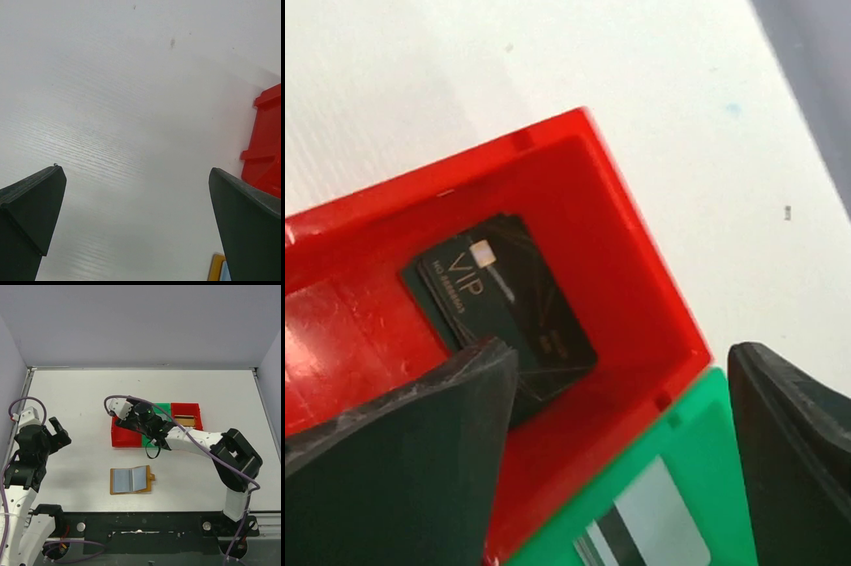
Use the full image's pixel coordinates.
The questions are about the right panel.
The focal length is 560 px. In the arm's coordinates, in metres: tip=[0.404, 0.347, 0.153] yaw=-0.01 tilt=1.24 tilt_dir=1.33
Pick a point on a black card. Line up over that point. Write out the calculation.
Black card: pixel (502, 306)
Spot straight below the gripper: (459, 394)
Error right in the image ≈ 0.010 m
Error up in the image ≈ 0.038 m
Image right, in the arm's axes = (cos(yaw), sin(yaw)) = (cos(-0.01), sin(-0.01)) = (1.000, -0.010)
Image up, in the arm's axes = (-sin(yaw), cos(yaw)) = (0.010, 1.000)
Move = error right · image right + error up · image up = 0.010 · (1.000, -0.010) + 0.038 · (0.010, 1.000) = (0.010, 0.038) m
New position = tip + move = (0.404, 0.347) + (0.010, 0.038) = (0.414, 0.385) m
Length of the move = √(0.010² + 0.038²) = 0.039 m
Lined up already (within 0.02 m)? 0.039 ≥ 0.02, so no
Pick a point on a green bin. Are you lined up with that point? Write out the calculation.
Green bin: pixel (707, 424)
Spot straight below the gripper: (459, 394)
Error right in the image ≈ 0.086 m
Error up in the image ≈ -0.012 m
Image right, in the arm's axes = (cos(yaw), sin(yaw)) = (cos(-0.01), sin(-0.01)) = (1.000, -0.010)
Image up, in the arm's axes = (-sin(yaw), cos(yaw)) = (0.010, 1.000)
Move = error right · image right + error up · image up = 0.086 · (1.000, -0.010) + (-0.012) · (0.010, 1.000) = (0.086, -0.013) m
New position = tip + move = (0.404, 0.347) + (0.086, -0.013) = (0.490, 0.334) m
Length of the move = √(0.086² + (-0.013)²) = 0.087 m
Lined up (within 0.02 m)? 0.087 ≥ 0.02, so no
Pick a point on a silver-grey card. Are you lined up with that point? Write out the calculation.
Silver-grey card: pixel (643, 542)
Spot straight below the gripper: (459, 394)
Error right in the image ≈ 0.088 m
Error up in the image ≈ -0.065 m
Image right, in the arm's axes = (cos(yaw), sin(yaw)) = (cos(-0.01), sin(-0.01)) = (1.000, -0.010)
Image up, in the arm's axes = (-sin(yaw), cos(yaw)) = (0.010, 1.000)
Move = error right · image right + error up · image up = 0.088 · (1.000, -0.010) + (-0.065) · (0.010, 1.000) = (0.087, -0.066) m
New position = tip + move = (0.404, 0.347) + (0.087, -0.066) = (0.491, 0.281) m
Length of the move = √(0.087² + (-0.066)²) = 0.109 m
Lined up (within 0.02 m)? 0.109 ≥ 0.02, so no
